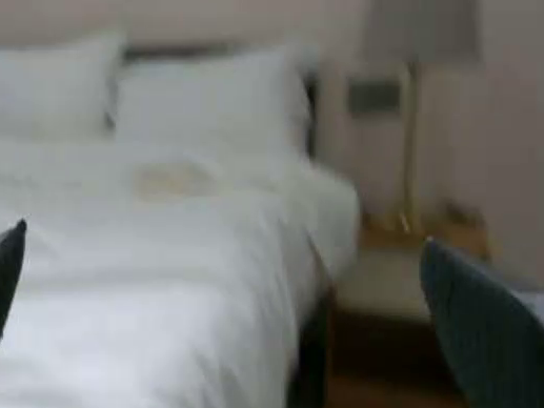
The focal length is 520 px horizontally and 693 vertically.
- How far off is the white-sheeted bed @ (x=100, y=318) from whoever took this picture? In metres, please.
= 0.500
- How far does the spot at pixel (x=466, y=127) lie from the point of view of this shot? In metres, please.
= 1.812
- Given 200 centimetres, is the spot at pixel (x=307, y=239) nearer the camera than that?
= yep
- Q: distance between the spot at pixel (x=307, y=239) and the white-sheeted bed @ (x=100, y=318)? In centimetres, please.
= 79.0
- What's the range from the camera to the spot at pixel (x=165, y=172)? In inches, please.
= 47.9
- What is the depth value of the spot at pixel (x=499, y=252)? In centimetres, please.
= 182.5
